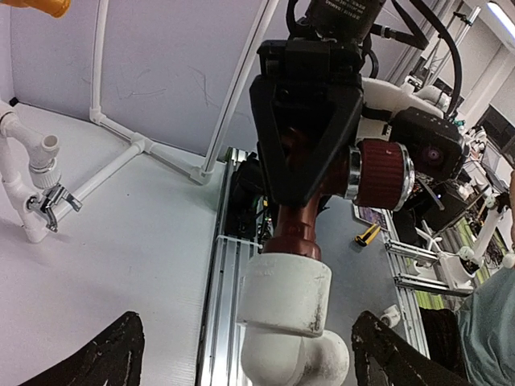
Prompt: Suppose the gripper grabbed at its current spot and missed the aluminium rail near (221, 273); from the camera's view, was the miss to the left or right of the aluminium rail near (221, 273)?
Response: right

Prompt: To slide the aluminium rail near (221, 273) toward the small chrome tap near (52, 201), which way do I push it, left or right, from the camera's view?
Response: left

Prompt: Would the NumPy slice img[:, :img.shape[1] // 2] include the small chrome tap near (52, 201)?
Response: yes

